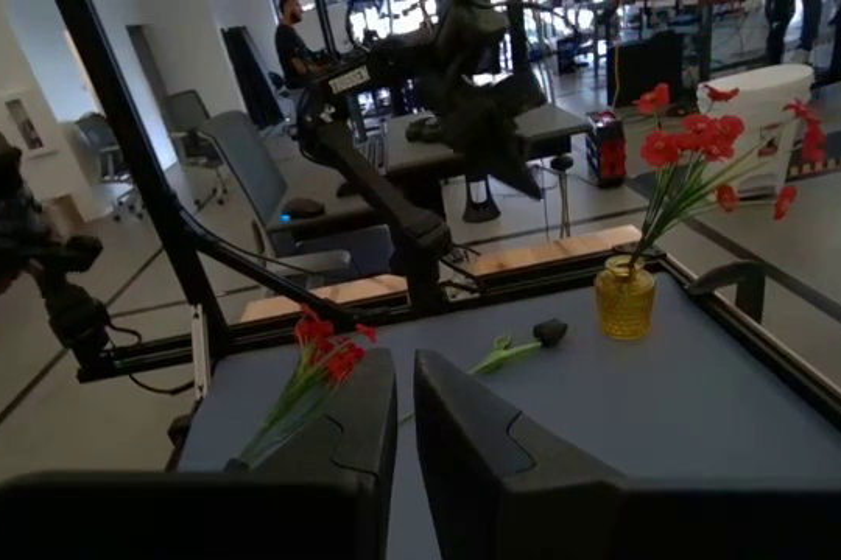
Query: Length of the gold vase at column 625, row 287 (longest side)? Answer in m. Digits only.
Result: 0.11
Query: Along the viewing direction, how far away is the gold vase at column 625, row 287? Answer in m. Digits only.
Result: 0.65
